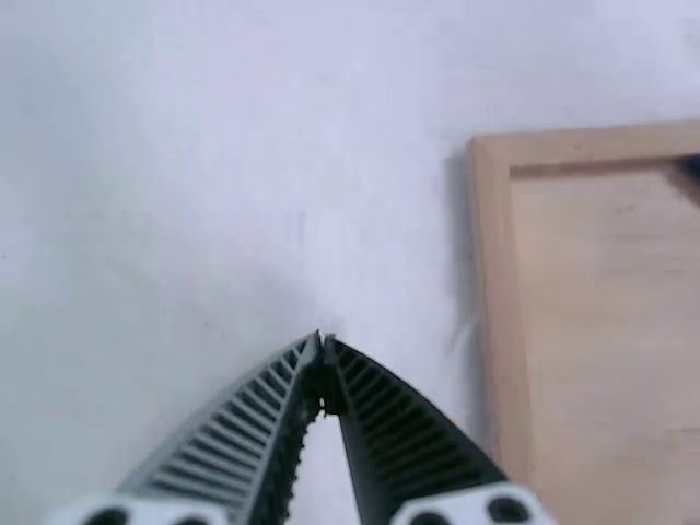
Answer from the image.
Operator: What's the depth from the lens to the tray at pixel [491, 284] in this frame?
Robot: approximately 0.141 m
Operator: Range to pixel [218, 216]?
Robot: approximately 0.148 m
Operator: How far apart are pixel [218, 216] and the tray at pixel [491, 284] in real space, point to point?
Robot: approximately 0.083 m
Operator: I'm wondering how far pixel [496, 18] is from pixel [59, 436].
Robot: approximately 0.180 m
